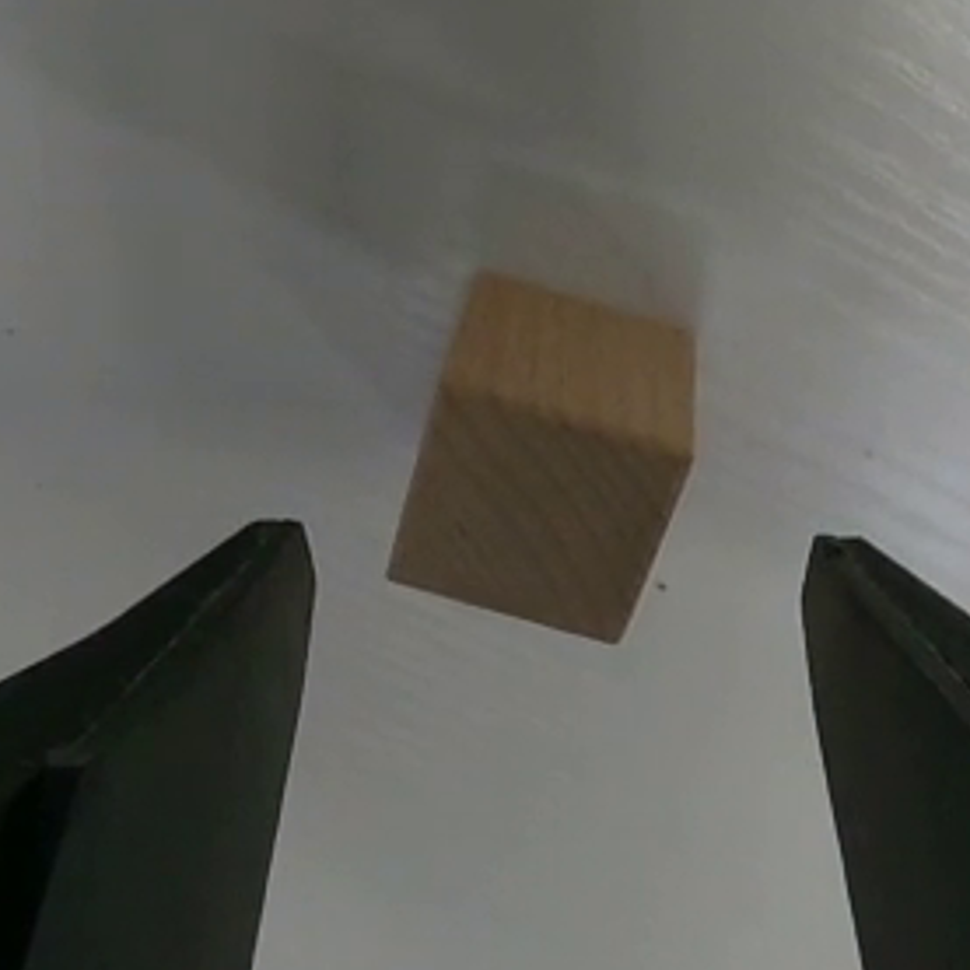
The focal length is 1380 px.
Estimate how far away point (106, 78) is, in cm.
16.6
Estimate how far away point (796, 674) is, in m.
0.202
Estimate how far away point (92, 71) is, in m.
0.166
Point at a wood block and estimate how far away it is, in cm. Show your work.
Location: (558, 449)
Edge pixels: (510, 615), (599, 305)
Apparent span = sqrt((599 - 510)**2 + (615 - 305)**2) = 323 px
Real span ~ 3.9 cm
Depth = focal length * real span / apparent span = 1380 * 3.9 / 323 = 16.7 cm
